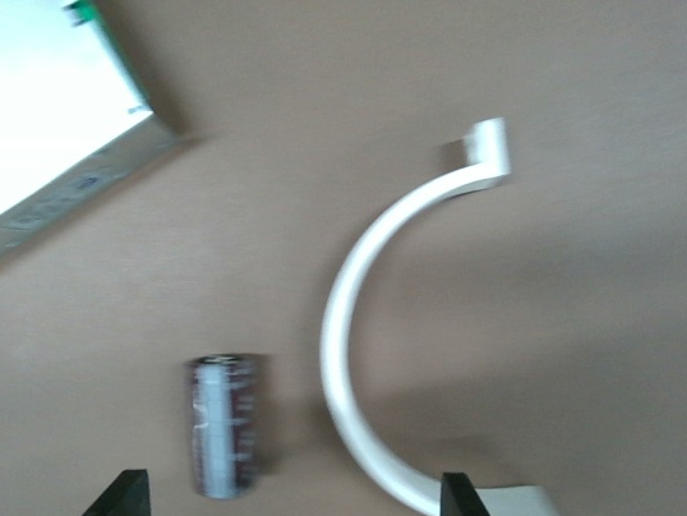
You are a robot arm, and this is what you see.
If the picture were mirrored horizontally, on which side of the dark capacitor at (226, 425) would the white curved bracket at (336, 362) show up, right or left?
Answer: left
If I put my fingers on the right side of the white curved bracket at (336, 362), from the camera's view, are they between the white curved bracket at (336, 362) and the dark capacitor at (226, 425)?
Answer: no
